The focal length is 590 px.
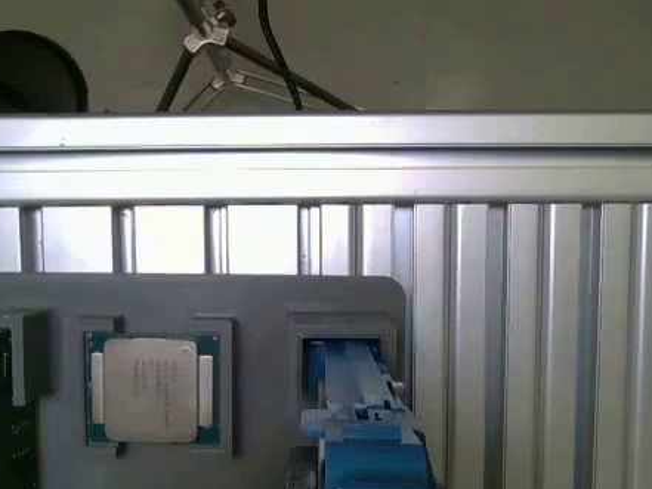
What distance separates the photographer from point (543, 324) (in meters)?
0.251

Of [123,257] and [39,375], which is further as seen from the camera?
[123,257]

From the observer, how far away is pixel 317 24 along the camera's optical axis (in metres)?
1.062

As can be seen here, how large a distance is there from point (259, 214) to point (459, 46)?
3.050 feet

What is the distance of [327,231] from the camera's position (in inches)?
9.82

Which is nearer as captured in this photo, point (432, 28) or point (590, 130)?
point (590, 130)

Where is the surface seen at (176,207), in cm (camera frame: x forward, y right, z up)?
(24.7, -6.3, 1.5)

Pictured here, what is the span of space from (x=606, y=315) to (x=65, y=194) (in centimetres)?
23.5

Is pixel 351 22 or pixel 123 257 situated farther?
pixel 351 22

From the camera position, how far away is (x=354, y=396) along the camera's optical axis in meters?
0.158

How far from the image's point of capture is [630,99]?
1085 mm

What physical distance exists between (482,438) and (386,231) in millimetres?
98

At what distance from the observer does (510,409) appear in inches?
9.77

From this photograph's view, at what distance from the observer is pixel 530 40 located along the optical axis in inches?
42.57

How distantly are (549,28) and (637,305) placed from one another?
964mm

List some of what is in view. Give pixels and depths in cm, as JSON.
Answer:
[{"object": "memory stick", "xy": [12, 460], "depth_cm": 22.0}]

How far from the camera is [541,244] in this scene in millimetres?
253

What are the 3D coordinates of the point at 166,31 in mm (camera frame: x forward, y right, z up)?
(1047, -281, 373)
